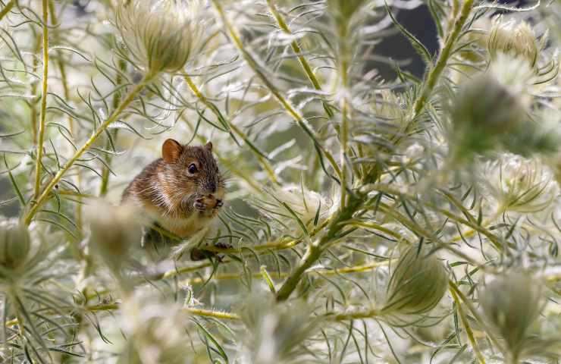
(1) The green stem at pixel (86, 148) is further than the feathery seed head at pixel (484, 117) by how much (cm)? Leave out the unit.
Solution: 17.6
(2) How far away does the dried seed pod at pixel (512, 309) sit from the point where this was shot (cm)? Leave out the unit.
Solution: 52.6
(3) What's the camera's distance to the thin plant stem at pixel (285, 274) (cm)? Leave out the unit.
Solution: 73.8
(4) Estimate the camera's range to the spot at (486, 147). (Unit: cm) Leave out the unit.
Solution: 49.7
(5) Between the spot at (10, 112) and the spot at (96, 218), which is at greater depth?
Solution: spot at (10, 112)
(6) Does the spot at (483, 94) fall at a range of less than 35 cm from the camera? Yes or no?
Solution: no
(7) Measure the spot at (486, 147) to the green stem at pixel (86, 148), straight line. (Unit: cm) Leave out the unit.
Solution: 28.5
